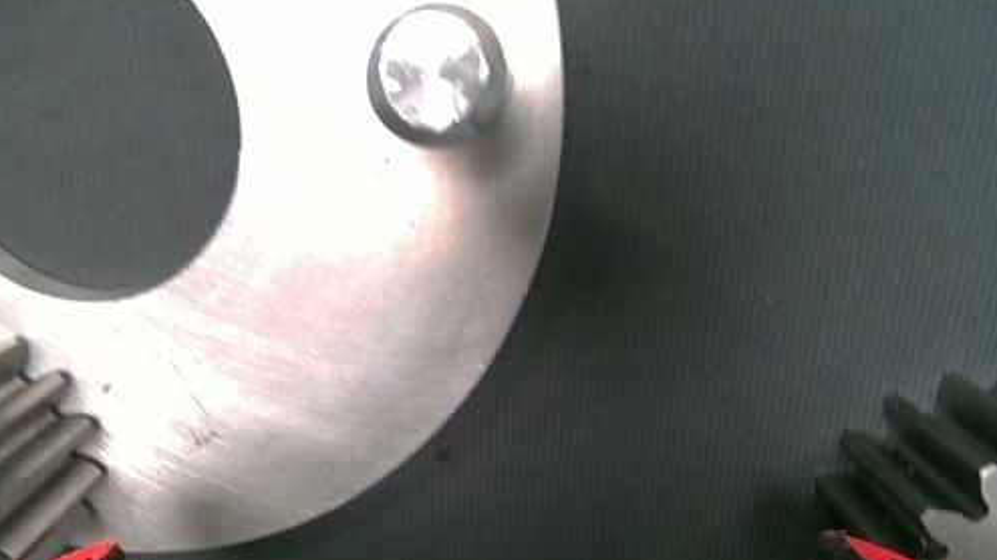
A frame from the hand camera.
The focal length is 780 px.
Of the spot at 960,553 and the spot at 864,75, the spot at 864,75 is lower.
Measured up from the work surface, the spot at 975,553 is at 0.03 m.
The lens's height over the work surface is 0.11 m.
